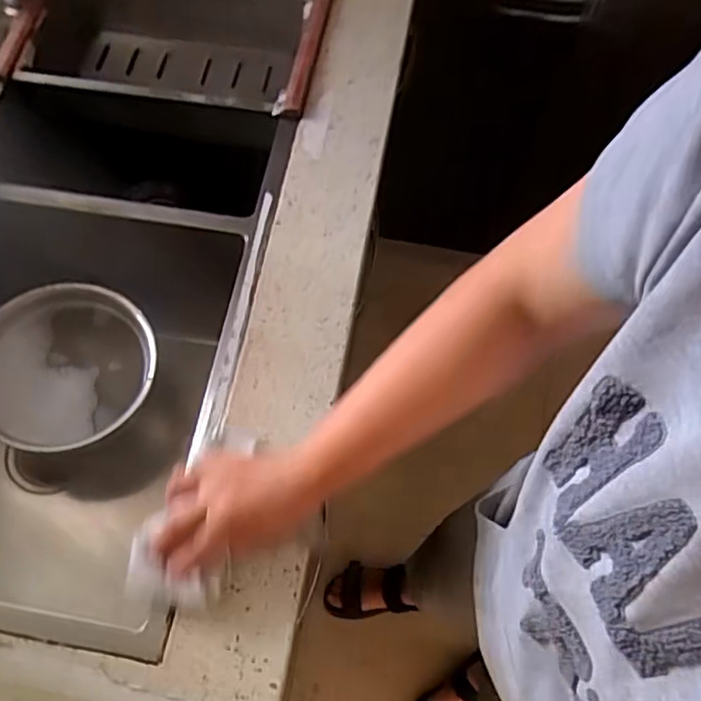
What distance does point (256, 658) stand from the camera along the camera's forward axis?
0.475 metres

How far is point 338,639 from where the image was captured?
1245 millimetres

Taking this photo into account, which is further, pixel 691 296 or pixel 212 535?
pixel 212 535

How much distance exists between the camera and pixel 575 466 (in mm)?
317

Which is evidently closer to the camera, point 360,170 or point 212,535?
point 212,535

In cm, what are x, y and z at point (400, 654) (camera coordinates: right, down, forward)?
(10.0, 61.4, 123.5)

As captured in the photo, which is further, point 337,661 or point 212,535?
point 337,661

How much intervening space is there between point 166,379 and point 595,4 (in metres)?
0.810

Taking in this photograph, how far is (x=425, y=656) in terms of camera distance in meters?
1.235

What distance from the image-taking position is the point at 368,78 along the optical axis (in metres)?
0.815

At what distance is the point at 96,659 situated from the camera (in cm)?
46.5

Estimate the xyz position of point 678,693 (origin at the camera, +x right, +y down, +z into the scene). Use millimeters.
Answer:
(134, 142, 259)

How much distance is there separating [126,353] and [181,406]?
0.453 feet

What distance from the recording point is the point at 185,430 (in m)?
0.885

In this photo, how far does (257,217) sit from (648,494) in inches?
21.04

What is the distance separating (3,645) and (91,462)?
0.368 m

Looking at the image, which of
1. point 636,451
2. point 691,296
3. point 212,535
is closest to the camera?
point 691,296

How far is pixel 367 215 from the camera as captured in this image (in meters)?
0.713

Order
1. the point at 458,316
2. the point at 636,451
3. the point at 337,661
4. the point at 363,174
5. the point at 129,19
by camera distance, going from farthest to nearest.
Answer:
the point at 337,661, the point at 129,19, the point at 363,174, the point at 458,316, the point at 636,451

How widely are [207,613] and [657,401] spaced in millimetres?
374

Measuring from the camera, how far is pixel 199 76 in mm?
932

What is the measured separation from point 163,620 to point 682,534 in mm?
393

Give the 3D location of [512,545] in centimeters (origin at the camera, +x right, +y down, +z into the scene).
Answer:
(9.5, 11.7, 38.1)
